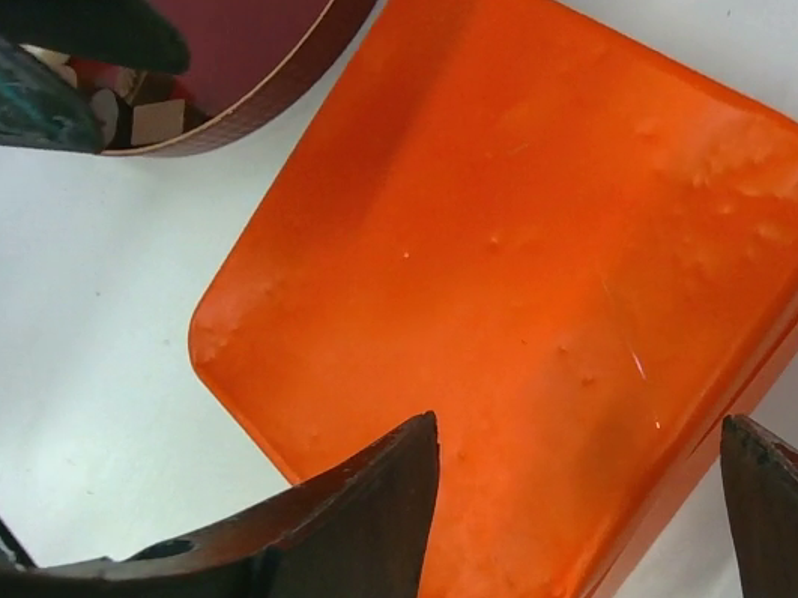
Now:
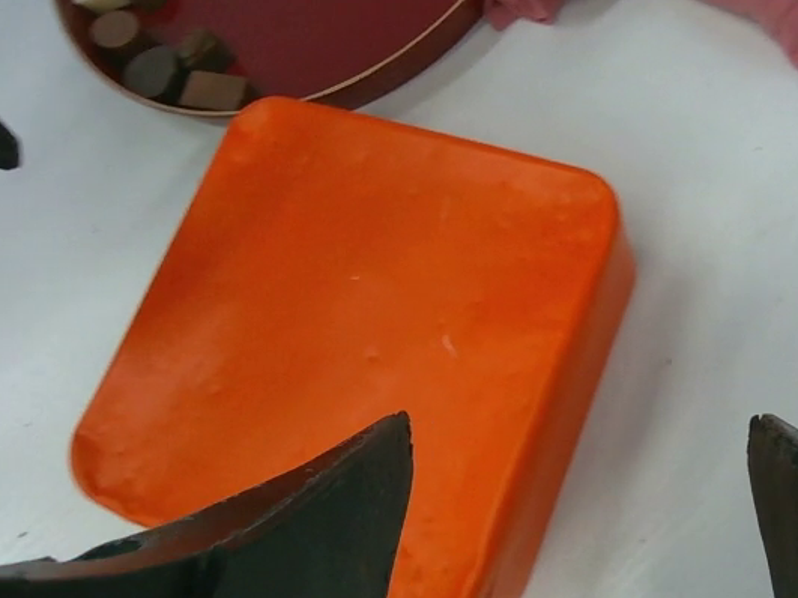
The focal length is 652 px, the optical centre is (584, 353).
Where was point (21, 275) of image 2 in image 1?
[50, 352]
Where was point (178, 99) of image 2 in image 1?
[132, 141]
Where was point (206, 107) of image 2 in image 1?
[156, 141]
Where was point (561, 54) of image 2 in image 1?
out of view
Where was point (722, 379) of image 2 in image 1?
hidden
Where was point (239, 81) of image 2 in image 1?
[179, 105]
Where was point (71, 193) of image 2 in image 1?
[71, 262]
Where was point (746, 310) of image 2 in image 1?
hidden
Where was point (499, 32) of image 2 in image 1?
out of view
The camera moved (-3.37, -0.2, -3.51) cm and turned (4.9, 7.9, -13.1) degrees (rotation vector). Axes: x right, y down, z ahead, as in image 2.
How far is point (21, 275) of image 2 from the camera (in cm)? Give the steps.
In image 1: (50, 352)
Lens distortion: small
With the camera's turn undone = (50, 352) rotated by (-4.9, -7.9, 13.1) degrees = (-106, 263)
Shift in x = -106 − 21 = -127 px
Pixels from centre = -106 − 584 = -690 px
Depth = (focal length × move right − pixels from centre × move ahead) ÷ shift = (652 × (-3.37) − (-690) × (-3.51)) ÷ (-127) = (-2197.24 − 2421.9) ÷ (-127) = -4619.14 ÷ (-127) = 36.4 cm
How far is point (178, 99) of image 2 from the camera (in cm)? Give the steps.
In image 1: (132, 141)
Lens distortion: small
With the camera's turn undone = (132, 141) rotated by (-4.9, -7.9, 13.1) degrees = (64, 68)
Shift in x = 64 − 178 = -114 px
Pixels from centre = 64 − 584 = -520 px
Depth = (focal length × move right − pixels from centre × move ahead) ÷ shift = (652 × (-3.37) − (-520) × (-3.51)) ÷ (-114) = (-2197.24 − 1825.2) ÷ (-114) = -4022.44 ÷ (-114) = 35.3 cm
